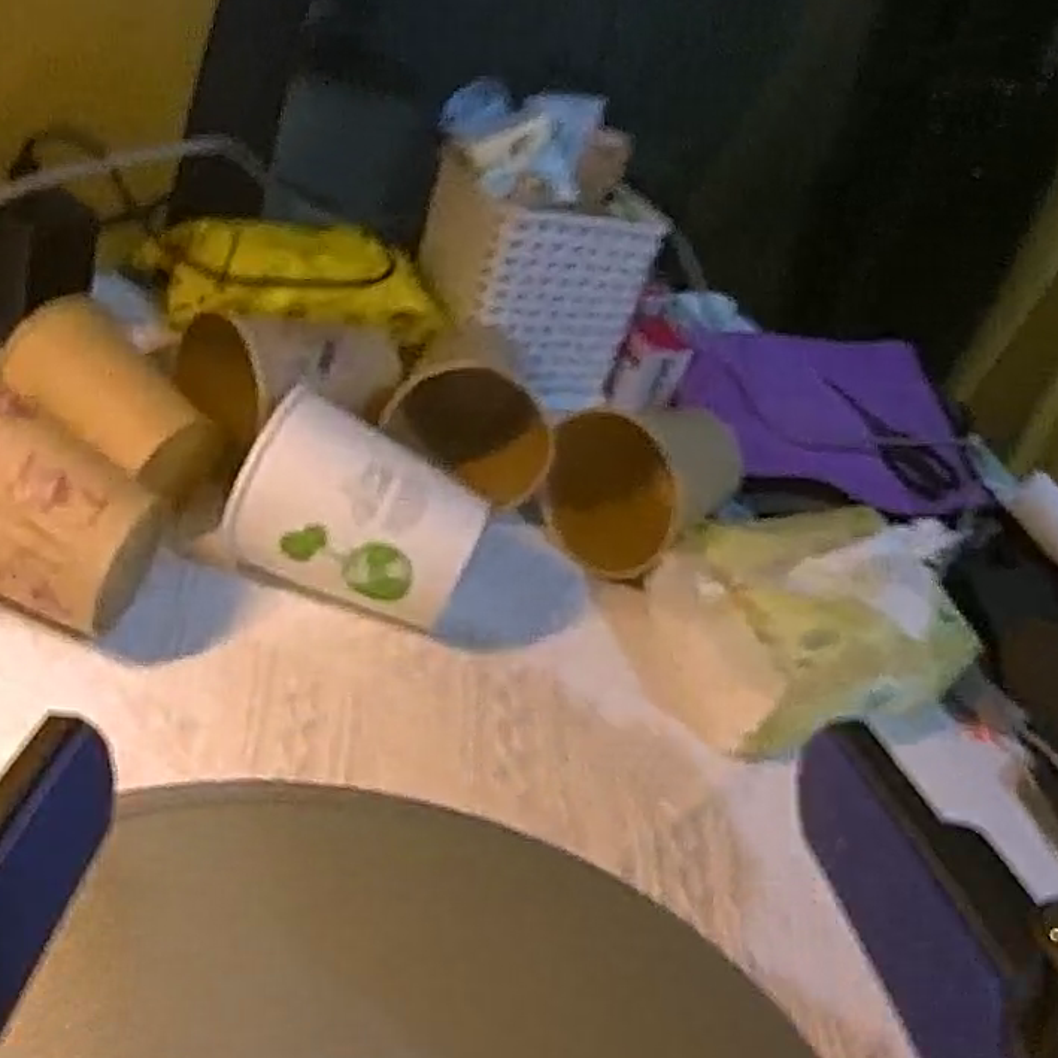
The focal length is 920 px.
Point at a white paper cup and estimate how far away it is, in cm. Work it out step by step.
Position in the image: (333, 511)
Edge pixels: (248, 462), (463, 572)
Size in pixels = √((463 - 248)² + (572 - 462)²) = 242 px
Physical size ≈ 8.3 cm
Depth = focal length · physical size / size in pixels = 920 · 8.3 / 242 = 31.6 cm
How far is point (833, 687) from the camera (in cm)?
31.4
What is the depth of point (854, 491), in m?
0.461
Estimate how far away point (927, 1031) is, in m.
0.075
